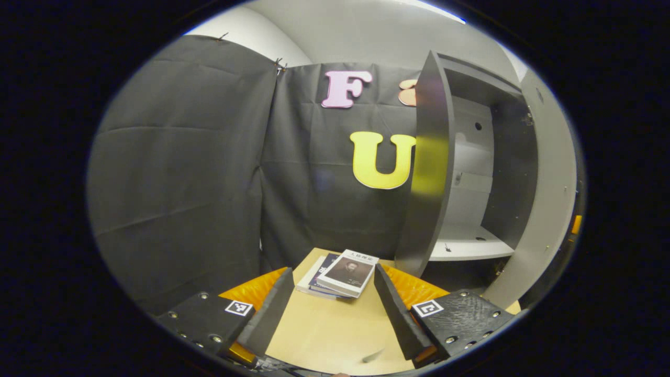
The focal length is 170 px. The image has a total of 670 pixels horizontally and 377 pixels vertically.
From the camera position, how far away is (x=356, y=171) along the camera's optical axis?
2.701 feet

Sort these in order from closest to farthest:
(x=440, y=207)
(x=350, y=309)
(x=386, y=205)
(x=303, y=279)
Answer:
(x=440, y=207), (x=350, y=309), (x=303, y=279), (x=386, y=205)

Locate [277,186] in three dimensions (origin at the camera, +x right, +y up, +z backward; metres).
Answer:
(-0.326, 0.030, -0.908)

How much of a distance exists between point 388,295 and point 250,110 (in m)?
1.04

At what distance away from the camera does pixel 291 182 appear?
890 mm

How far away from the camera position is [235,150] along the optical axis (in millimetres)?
731

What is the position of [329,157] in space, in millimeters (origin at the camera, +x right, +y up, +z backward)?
(-27, 199, -860)

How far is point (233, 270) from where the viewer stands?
708 mm

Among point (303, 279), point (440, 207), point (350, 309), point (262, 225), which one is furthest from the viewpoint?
point (262, 225)

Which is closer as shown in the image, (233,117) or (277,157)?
(233,117)

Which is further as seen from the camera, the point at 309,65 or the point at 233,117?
the point at 309,65

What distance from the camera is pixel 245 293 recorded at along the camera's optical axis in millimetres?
89

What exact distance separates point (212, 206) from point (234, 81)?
0.77m

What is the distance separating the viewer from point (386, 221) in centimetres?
81.8

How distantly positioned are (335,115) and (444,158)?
0.71 metres

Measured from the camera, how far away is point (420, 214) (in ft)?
1.51

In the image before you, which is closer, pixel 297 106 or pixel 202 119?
pixel 202 119

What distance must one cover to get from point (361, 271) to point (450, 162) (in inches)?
21.27

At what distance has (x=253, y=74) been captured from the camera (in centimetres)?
68.9

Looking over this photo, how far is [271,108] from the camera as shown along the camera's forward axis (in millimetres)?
871

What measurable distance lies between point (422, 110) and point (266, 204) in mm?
933

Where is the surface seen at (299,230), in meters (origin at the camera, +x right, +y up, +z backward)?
(-0.205, -0.262, -0.943)

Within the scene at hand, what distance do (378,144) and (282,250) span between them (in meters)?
0.91
